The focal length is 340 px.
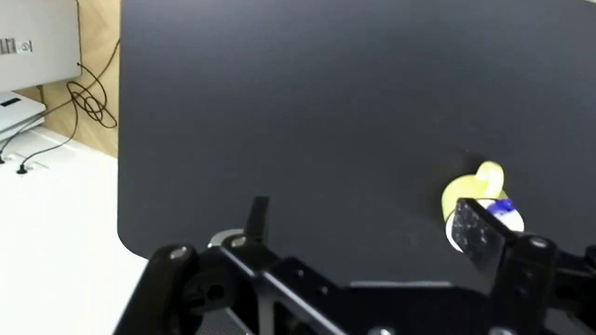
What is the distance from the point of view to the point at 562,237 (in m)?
0.526

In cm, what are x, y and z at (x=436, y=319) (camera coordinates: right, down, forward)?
(3.3, 3.7, 8.4)

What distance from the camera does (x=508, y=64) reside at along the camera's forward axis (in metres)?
0.446

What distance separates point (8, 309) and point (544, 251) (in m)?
1.451

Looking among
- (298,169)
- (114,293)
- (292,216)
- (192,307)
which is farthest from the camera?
(114,293)

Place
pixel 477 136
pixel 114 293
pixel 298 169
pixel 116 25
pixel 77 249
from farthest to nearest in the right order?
pixel 116 25 > pixel 77 249 > pixel 114 293 > pixel 298 169 > pixel 477 136

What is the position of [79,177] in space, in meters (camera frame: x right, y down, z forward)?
(-1.039, 0.041, 1.611)

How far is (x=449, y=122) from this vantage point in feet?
1.623

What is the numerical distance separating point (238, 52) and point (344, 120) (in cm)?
19.5

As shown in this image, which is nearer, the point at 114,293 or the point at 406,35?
the point at 406,35

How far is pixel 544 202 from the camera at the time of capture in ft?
1.671

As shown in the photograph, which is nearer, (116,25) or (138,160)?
(138,160)

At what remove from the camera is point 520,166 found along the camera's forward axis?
0.496 meters

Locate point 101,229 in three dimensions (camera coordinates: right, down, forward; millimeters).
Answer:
(-822, 250, 1415)

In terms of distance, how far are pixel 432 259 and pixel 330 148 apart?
0.268 m

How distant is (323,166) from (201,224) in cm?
30.0

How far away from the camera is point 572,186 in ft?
1.609

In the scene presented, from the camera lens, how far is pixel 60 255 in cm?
127.0

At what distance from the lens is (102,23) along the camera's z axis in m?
1.495

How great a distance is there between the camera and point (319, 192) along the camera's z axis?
0.600m

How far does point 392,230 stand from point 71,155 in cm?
174.1

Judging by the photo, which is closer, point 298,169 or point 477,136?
point 477,136
